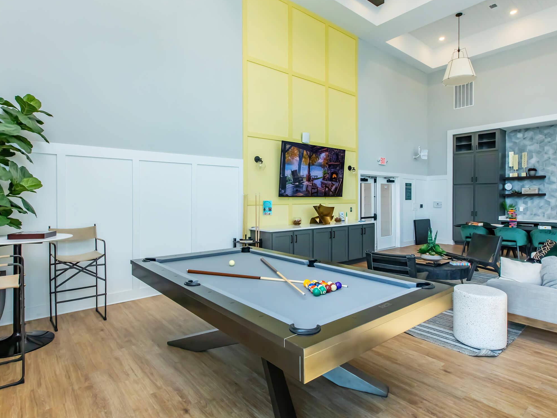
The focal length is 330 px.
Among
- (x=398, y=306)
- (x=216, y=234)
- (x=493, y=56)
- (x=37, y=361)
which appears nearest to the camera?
(x=398, y=306)

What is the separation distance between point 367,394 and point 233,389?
0.94 m

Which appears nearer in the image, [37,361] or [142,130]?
[37,361]

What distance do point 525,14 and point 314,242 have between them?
7.25 metres

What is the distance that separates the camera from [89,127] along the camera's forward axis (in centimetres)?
424

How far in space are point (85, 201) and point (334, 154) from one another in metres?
4.58

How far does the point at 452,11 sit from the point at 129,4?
568 centimetres

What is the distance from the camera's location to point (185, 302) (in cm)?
201

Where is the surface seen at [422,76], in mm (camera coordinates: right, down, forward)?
(4216, -3886, 9459)

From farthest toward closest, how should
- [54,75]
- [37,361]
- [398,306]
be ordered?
[54,75] → [37,361] → [398,306]

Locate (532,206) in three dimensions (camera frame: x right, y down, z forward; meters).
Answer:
(6.35, -0.07, 7.91)

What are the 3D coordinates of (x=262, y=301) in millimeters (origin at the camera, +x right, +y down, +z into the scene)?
(-87, 523, 1860)

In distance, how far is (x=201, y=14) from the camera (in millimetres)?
5119

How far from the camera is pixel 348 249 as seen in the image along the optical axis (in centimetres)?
665

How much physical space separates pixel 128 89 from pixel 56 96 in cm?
82

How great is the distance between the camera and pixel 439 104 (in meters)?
9.36

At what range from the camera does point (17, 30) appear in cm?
382

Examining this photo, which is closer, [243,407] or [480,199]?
[243,407]

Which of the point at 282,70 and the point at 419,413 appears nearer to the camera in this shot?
the point at 419,413

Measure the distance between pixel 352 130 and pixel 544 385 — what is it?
6038mm

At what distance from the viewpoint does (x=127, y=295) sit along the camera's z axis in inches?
179

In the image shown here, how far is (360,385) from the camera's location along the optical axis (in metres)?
2.24

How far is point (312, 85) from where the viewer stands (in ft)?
21.9
